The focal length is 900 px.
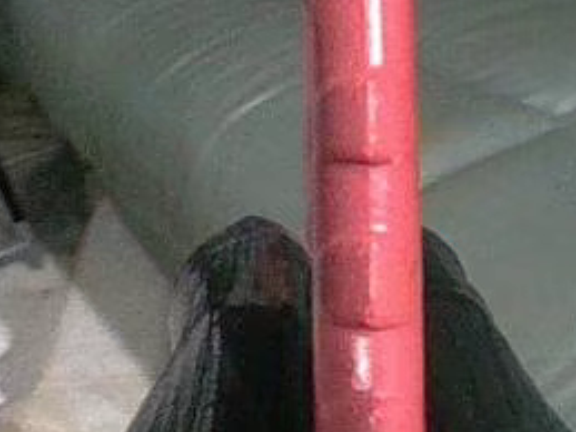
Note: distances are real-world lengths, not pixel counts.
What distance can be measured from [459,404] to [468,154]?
2.066 feet

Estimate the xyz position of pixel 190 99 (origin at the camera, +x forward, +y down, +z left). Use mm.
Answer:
(750, -99, 83)

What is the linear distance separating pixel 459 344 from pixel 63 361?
1.094m

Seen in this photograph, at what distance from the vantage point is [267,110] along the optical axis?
71.8 centimetres

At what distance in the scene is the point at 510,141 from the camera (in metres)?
0.703

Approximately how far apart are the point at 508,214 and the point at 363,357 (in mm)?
599

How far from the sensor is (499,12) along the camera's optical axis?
2.770ft

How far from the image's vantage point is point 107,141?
0.817 metres

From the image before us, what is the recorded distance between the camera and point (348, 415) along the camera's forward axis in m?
0.058

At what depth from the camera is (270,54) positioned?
30.41 inches

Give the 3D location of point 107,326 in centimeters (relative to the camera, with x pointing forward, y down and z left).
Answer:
(114.7, 14.1, 23.3)

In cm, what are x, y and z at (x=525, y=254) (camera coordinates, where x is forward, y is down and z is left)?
(61.3, 2.6, -16.0)

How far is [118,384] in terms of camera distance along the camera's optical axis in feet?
3.539

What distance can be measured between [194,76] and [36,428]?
50.8cm

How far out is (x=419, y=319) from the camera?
0.060 metres

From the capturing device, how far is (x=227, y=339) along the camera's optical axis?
0.070 m
